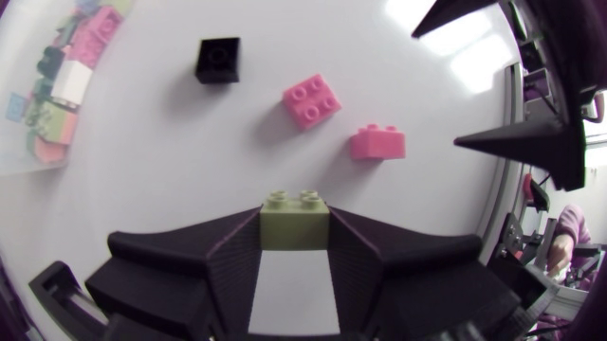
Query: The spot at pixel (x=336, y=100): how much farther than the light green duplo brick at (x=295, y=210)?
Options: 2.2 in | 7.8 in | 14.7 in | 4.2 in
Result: 2.2 in
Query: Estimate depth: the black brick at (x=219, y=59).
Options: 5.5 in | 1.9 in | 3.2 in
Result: 5.5 in
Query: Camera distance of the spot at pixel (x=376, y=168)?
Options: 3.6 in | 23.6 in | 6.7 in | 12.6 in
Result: 6.7 in
